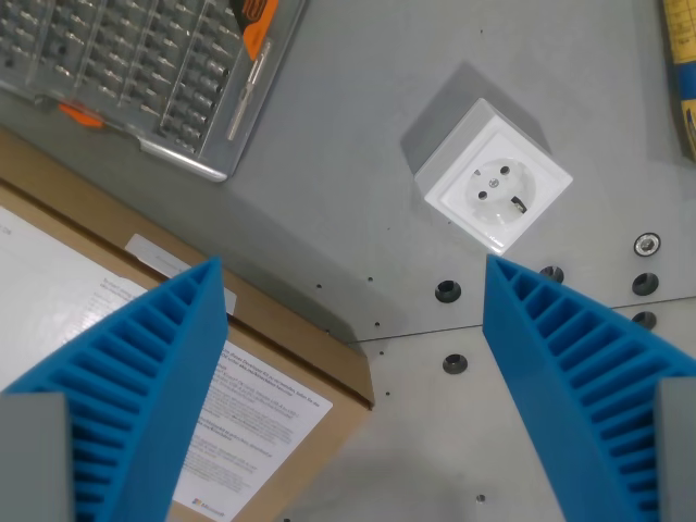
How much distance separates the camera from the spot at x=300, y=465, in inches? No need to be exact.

Roughly 18 in

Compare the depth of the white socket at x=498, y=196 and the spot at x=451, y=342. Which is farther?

The spot at x=451, y=342

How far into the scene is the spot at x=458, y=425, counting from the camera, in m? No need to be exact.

Roughly 0.51 m

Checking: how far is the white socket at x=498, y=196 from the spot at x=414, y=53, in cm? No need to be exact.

Roughly 10 cm

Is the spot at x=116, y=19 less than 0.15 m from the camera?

Nope

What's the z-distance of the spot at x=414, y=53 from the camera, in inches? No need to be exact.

Roughly 15 in

